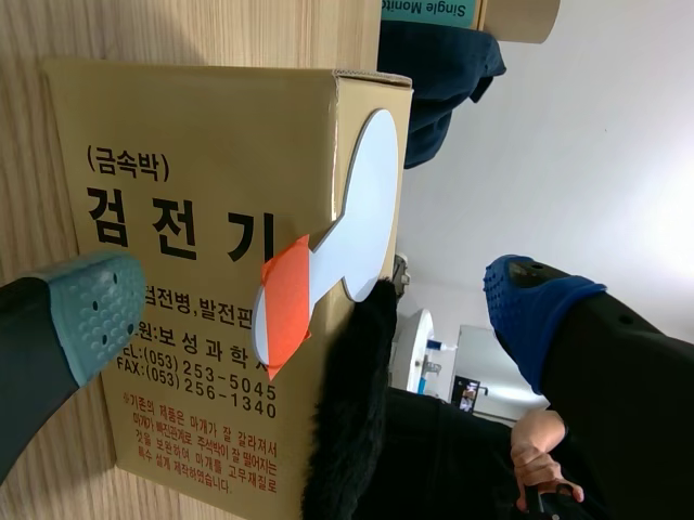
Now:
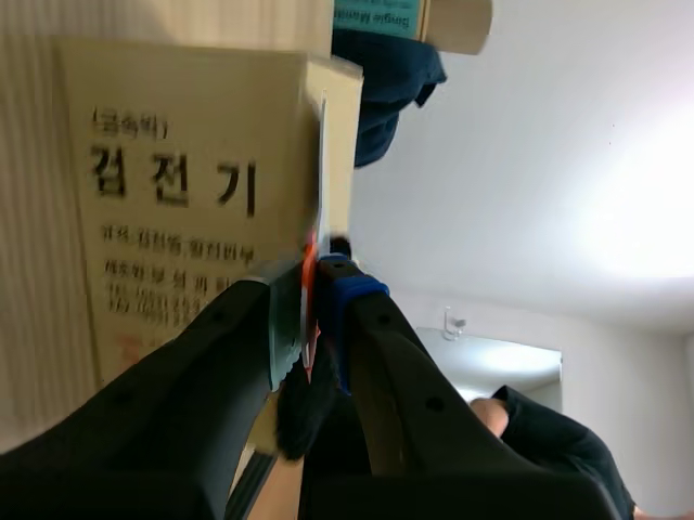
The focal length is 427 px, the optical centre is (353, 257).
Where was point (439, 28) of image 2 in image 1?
[499, 17]
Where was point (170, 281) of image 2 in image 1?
[180, 342]
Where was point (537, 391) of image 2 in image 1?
hidden
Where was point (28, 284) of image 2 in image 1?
hidden
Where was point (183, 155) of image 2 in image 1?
[188, 201]
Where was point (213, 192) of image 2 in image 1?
[224, 245]
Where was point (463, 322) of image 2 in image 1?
hidden
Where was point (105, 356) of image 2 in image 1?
[116, 415]
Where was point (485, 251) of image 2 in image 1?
[542, 250]
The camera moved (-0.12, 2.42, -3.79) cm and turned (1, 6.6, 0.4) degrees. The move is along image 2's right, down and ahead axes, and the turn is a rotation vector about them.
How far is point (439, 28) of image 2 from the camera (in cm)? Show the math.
In image 1: (499, 17)
Lens distortion: small
Corrected for the turn = (499, 17) rotated by (-1, -6.6, -0.4) degrees = (443, 33)
Disparity in y = 33 - 28 = 5 px, too small to triangulate
Estimated depth: about 63.0 cm
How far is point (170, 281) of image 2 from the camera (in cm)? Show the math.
In image 1: (180, 342)
Lens distortion: small
Corrected for the turn = (180, 342) rotated by (-1, -6.6, -0.4) degrees = (120, 356)
Disparity in y = 356 - 281 = 75 px
Pixels from centre = 356 - 257 = 99 px
Depth = (focal length * move down - pixels from centre * move ahead) / disparity = (427 * 2.42 - 99 * (-3.79)) / 75 = (1033.34 - (-375.21)) / 75 = 1408.55 / 75 = 18.8 cm
